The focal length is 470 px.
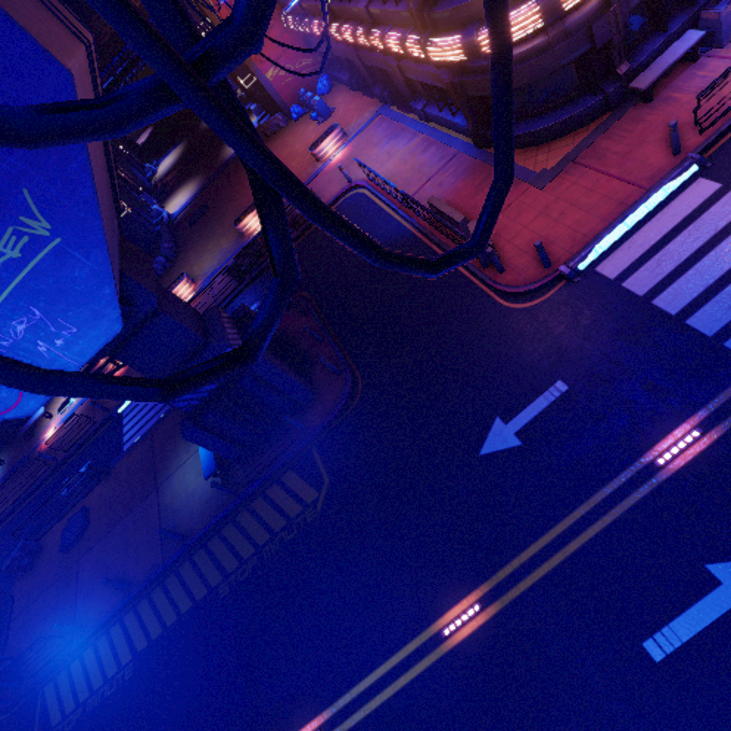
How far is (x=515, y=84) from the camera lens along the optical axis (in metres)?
15.8

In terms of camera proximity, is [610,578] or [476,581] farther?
[476,581]

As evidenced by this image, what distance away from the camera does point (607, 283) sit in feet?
42.6

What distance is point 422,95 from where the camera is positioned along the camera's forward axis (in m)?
22.7

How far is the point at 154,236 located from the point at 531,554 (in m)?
36.9

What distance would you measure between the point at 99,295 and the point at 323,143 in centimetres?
2025

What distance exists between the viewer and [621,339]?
11.9m

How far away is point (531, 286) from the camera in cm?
1427

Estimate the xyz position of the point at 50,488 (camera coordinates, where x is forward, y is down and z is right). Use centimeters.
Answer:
(2708, 687, -1735)

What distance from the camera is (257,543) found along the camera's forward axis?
15.8 m

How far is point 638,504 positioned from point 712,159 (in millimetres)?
10243

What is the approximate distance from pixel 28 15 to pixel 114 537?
723 inches

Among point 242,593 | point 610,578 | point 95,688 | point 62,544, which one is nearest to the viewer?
point 610,578

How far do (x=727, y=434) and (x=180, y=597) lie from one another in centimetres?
1708

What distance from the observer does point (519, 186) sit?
16.9m

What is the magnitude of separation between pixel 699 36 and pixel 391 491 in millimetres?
17065

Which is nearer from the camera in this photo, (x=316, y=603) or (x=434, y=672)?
(x=434, y=672)

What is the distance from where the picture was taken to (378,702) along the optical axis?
35.8 ft

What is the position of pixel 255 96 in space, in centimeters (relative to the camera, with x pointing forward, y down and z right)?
(3507, -1935, -778)

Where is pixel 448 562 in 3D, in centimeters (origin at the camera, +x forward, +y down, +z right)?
(1161, 495, 212)

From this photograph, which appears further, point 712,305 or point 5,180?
point 712,305

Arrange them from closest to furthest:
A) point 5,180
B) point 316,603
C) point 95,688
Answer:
point 5,180
point 316,603
point 95,688

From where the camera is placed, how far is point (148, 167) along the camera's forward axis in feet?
162
